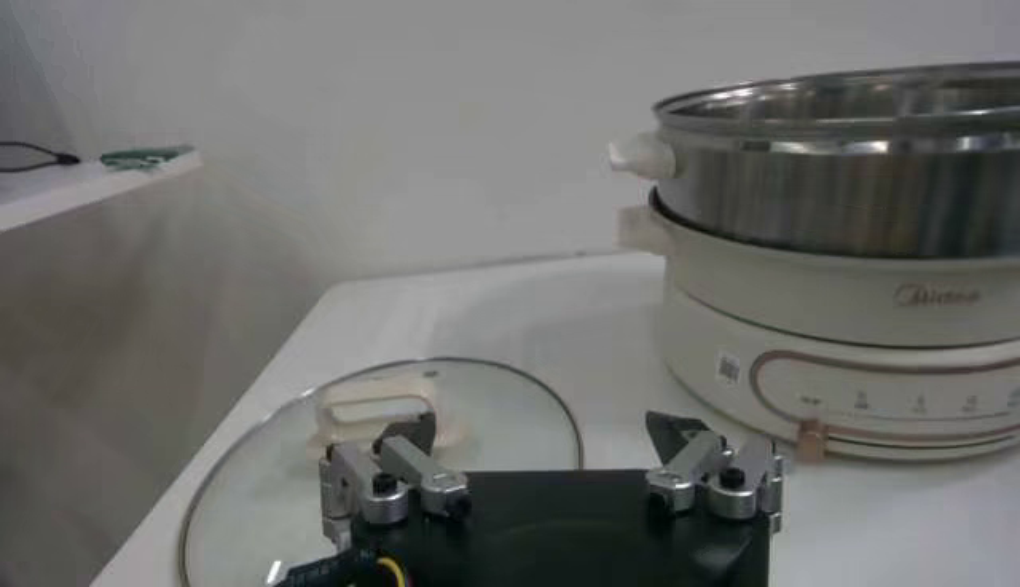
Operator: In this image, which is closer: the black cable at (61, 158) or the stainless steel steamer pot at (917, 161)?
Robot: The stainless steel steamer pot
